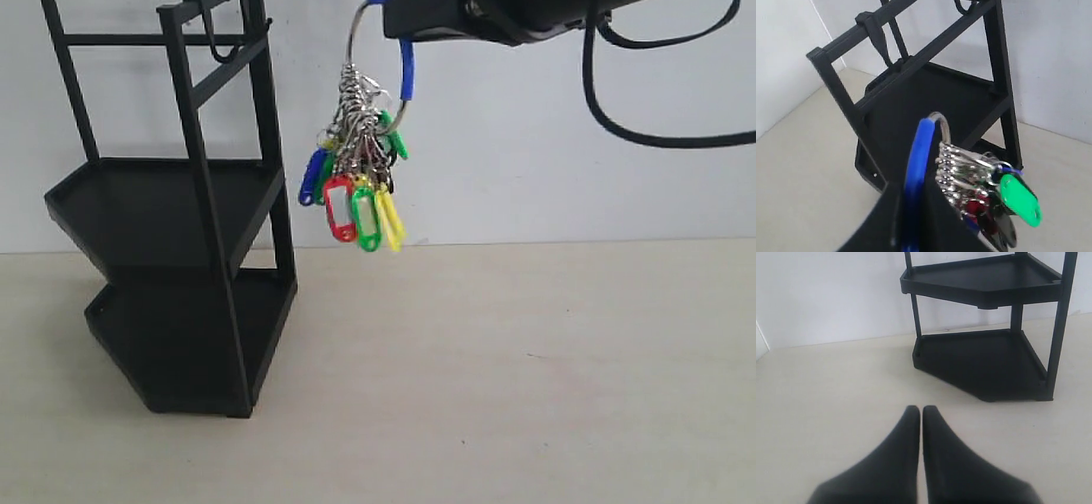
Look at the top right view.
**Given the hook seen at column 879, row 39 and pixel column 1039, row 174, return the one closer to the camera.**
hook seen at column 879, row 39

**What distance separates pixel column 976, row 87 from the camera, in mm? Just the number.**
486

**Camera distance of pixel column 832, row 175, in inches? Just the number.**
28.0

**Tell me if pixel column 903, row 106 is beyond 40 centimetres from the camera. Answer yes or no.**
Yes.

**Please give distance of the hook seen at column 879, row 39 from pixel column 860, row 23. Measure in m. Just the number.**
0.020

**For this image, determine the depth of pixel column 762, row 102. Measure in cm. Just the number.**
87.7

